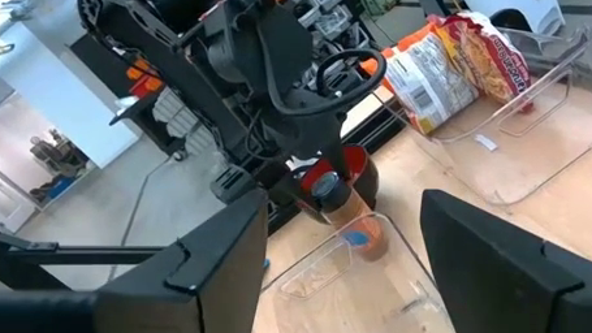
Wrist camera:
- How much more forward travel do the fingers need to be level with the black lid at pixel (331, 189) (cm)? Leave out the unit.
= 29.7
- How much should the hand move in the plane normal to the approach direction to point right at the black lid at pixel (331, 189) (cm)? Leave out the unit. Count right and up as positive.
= 1.9, -15.4
